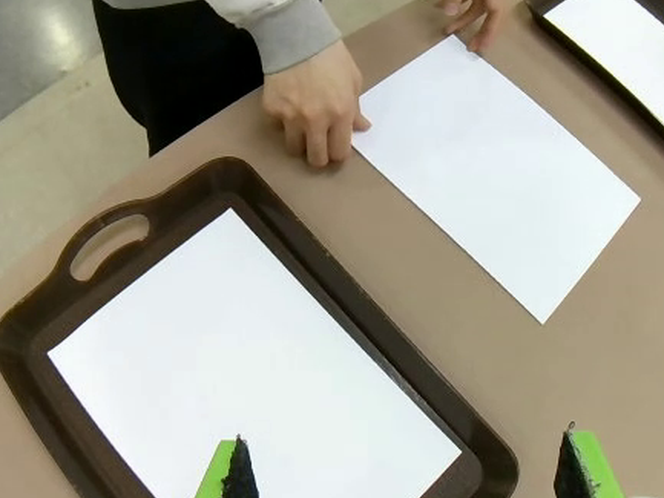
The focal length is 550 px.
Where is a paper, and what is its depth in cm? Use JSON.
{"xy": [476, 153], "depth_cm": 56.5}
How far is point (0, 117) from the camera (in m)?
1.414
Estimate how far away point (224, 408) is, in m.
0.426
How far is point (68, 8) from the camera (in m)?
1.606
